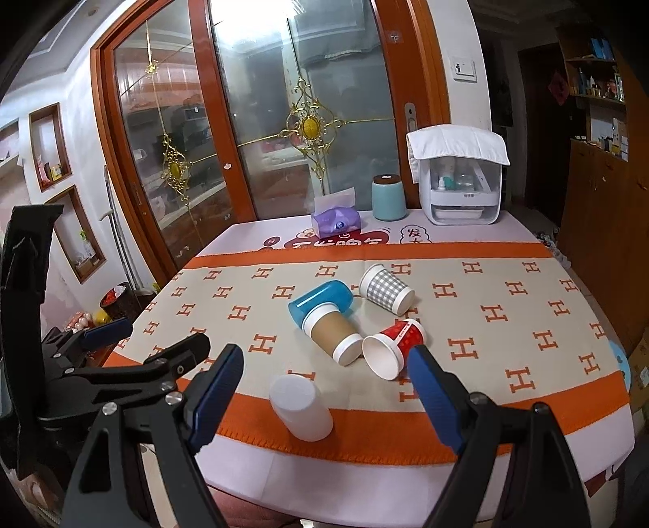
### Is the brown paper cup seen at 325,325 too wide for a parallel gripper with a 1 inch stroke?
yes

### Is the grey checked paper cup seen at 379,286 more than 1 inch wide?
yes

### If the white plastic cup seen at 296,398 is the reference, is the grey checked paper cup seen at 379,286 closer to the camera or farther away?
farther

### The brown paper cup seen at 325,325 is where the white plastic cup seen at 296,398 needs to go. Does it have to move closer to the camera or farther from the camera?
farther

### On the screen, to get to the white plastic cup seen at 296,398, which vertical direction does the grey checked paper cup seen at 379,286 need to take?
down

